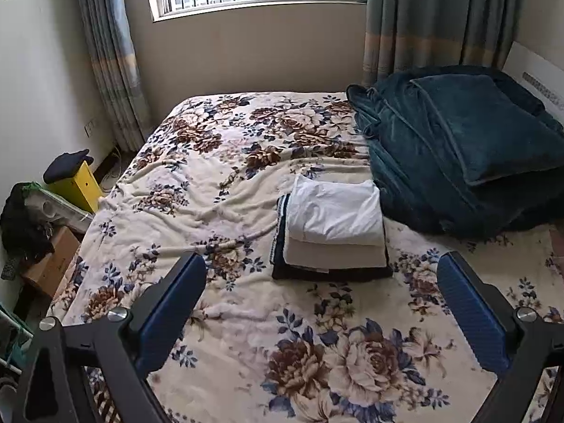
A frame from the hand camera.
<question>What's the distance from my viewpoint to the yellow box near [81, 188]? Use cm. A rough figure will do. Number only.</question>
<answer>106</answer>
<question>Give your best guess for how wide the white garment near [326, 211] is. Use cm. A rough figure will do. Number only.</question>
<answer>22</answer>
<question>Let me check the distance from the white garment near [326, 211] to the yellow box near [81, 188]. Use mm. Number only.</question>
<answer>1268</answer>
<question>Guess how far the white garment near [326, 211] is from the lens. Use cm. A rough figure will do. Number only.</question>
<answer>65</answer>
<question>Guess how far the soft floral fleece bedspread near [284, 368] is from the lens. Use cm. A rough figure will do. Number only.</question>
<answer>47</answer>
